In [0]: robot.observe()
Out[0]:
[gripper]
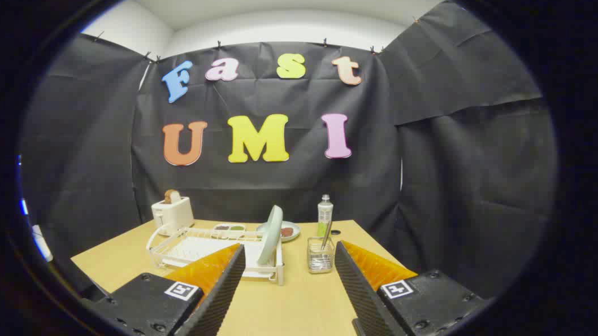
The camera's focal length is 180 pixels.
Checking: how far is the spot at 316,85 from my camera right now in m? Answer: Around 1.004 metres.
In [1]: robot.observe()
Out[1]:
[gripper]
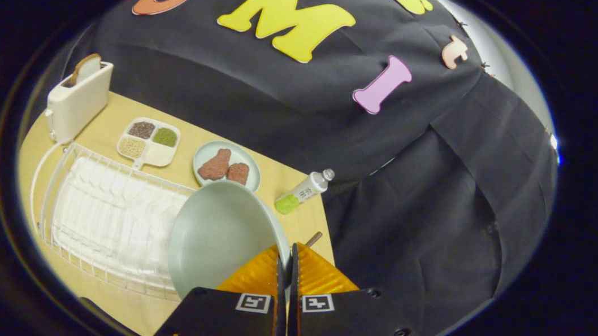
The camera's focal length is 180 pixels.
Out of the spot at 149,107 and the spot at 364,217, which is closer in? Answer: the spot at 149,107
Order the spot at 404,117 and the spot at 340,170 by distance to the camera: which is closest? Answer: It looks like the spot at 404,117 is nearer.
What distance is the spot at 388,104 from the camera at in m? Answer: The spot at 388,104 sits about 0.651 metres away.
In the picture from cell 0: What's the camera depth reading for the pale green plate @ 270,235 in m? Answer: Approximately 0.408 metres.
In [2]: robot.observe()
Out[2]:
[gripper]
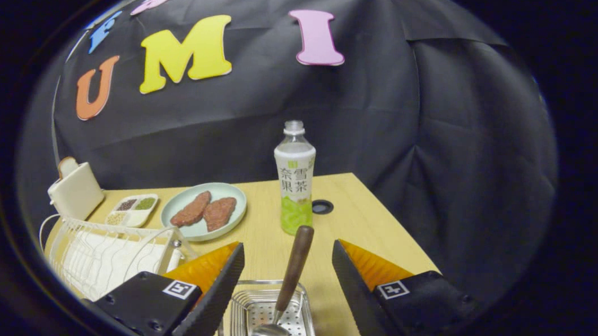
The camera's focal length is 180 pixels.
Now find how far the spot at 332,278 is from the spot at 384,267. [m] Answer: Around 0.163 metres.
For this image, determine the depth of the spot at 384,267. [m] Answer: It's 0.089 metres away.
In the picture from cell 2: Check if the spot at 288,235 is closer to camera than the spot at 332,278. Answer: no
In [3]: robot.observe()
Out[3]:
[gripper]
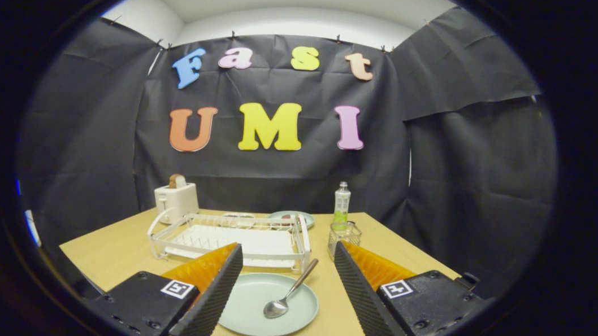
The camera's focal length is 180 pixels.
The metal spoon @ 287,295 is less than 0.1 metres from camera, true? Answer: no
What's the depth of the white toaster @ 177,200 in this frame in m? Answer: That's 0.552 metres.
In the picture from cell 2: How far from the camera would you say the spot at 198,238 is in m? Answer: The camera is 0.256 metres from the spot at 198,238.
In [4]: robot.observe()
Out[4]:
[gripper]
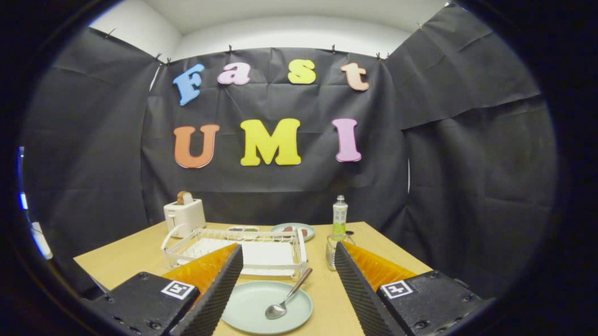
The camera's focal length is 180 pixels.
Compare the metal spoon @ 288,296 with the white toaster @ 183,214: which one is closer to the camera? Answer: The metal spoon is closer to the camera.
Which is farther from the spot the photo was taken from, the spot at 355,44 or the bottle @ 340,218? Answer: The spot at 355,44 sits farther back.
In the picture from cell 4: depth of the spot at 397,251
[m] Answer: Approximately 0.493 metres.
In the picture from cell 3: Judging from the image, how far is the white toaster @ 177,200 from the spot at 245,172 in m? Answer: roughly 0.428 metres
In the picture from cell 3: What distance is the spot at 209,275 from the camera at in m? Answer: It's about 0.082 metres away.
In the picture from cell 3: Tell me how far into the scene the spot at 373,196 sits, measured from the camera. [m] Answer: About 1.000 metres.
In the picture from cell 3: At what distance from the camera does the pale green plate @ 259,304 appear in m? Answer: Roughly 0.228 metres from the viewpoint.
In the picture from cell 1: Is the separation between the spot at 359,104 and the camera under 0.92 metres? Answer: yes
